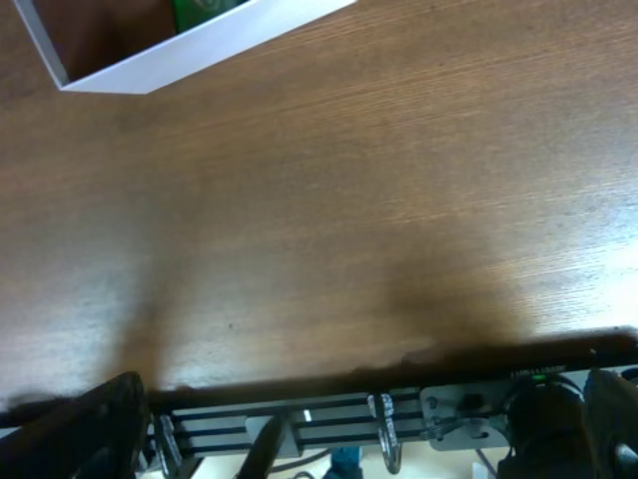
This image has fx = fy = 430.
### From where this photo was taken, how far away is the spot at pixel (x=573, y=25)? Answer in cm.
29

### Does the spot at pixel (x=73, y=293) lie farther from the camera than the spot at pixel (x=433, y=169)?
yep

### Which sits closer to the camera, the spot at pixel (x=226, y=335) or the spot at pixel (x=327, y=197), in this frame?
spot at pixel (x=327, y=197)

### how far between the spot at pixel (x=226, y=335) and the spot at pixel (x=573, y=25)
Answer in cm.
39

